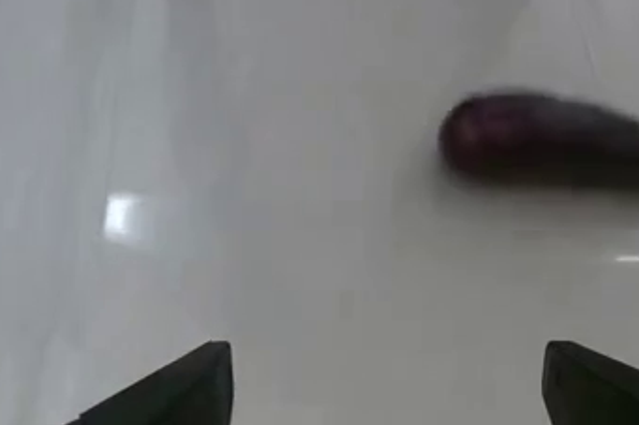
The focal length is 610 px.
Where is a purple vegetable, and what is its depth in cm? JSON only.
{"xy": [533, 137], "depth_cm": 25.8}
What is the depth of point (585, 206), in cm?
28.8
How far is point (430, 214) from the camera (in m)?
0.268
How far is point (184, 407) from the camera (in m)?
0.083
